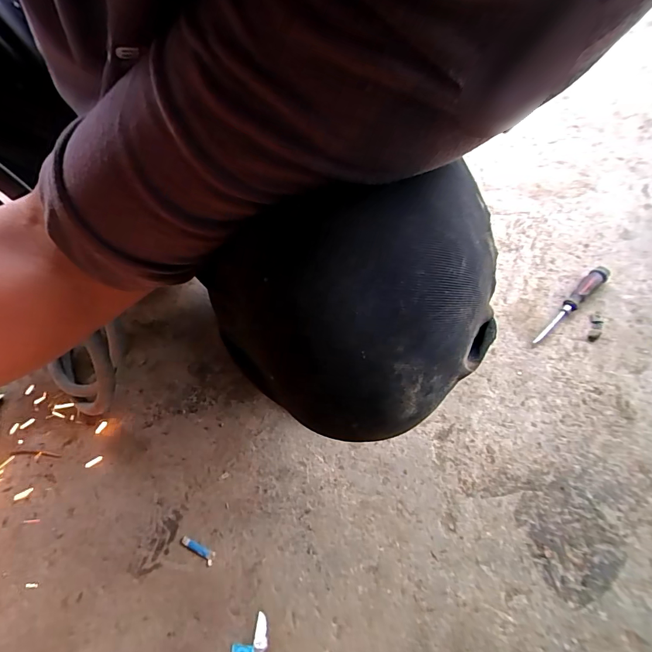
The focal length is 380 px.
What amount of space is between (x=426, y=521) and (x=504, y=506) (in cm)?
8.9

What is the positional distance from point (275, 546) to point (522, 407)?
13.65 inches

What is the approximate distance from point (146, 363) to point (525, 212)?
72.3 centimetres

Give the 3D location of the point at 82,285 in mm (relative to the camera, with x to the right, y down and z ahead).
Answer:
(-135, -22, 211)

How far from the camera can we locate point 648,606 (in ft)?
1.175

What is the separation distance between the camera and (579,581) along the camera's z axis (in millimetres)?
380

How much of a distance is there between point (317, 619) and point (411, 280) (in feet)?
1.322

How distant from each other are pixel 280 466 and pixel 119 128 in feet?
1.384

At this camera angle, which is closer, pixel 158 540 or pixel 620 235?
pixel 158 540

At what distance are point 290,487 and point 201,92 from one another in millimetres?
439

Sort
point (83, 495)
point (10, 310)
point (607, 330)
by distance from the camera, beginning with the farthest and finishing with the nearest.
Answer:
point (607, 330)
point (83, 495)
point (10, 310)

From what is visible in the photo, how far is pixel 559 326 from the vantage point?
0.560 meters

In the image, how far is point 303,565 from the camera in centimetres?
42.0

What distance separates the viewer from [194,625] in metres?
0.398

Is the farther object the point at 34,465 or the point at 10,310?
the point at 34,465

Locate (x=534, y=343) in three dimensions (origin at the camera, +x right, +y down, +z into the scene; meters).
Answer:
(0.297, 0.025, 0.544)

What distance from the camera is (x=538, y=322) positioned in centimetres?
56.6

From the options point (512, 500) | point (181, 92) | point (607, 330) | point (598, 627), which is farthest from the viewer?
point (607, 330)

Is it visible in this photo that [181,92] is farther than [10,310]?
No

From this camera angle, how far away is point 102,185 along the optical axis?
0.169 m

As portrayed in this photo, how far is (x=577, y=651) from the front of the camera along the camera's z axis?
1.143 feet

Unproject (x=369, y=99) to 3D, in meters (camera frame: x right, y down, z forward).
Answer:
(0.014, -0.074, 0.126)

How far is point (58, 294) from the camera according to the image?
0.681 ft
